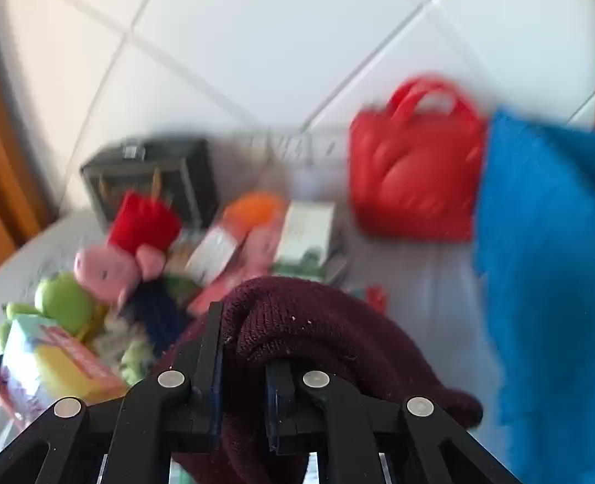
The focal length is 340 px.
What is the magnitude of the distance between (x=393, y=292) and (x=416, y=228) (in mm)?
140

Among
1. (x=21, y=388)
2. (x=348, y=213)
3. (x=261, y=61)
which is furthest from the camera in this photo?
(x=348, y=213)

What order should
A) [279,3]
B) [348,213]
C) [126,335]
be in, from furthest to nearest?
1. [348,213]
2. [279,3]
3. [126,335]

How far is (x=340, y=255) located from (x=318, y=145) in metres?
0.24

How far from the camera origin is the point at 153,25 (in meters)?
0.55

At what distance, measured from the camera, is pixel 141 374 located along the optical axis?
39.5 cm

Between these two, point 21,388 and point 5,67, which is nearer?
point 21,388

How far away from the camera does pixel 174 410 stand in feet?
0.22

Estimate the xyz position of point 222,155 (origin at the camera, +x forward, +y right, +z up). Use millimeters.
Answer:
(726, -163, 191)

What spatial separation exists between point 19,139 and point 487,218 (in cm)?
111.8

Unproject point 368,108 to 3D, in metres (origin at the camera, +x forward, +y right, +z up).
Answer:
(0.625, 0.147, 0.257)

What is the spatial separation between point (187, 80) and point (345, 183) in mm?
399

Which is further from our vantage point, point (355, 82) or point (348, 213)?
point (348, 213)

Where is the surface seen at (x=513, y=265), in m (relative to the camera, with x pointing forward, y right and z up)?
(0.327, 0.244, -0.029)

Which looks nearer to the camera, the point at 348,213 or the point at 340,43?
the point at 340,43

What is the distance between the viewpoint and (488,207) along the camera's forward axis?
0.42 metres

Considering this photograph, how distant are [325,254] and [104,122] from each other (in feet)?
2.03

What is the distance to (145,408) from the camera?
0.204 ft

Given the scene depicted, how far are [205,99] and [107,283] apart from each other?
42.5 centimetres

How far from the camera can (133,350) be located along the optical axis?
414 mm

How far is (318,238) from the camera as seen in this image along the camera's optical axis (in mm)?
521

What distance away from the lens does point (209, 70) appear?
0.61m

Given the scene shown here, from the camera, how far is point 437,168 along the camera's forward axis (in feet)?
1.73
